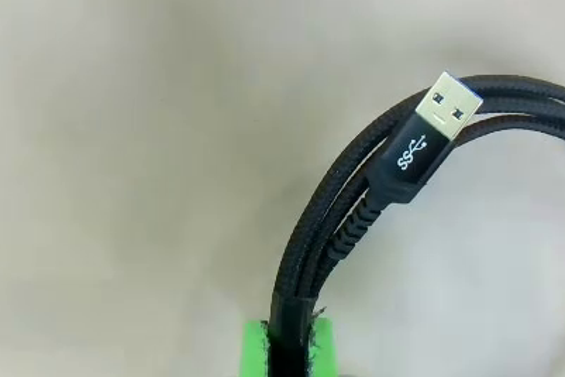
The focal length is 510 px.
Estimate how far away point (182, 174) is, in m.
0.179
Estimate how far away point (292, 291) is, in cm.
13.5
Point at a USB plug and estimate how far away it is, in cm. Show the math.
Position in the image: (420, 143)
Edges: (374, 203), (464, 85)
Size in pixels = sqrt((464 - 374)^2 + (203 - 85)^2) = 148 px
Physical size: about 3.7 cm
Distance from the camera = focal length * physical size / size in pixels = 510 * 3.7 / 148 = 12.8 cm
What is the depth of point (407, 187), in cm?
12.3
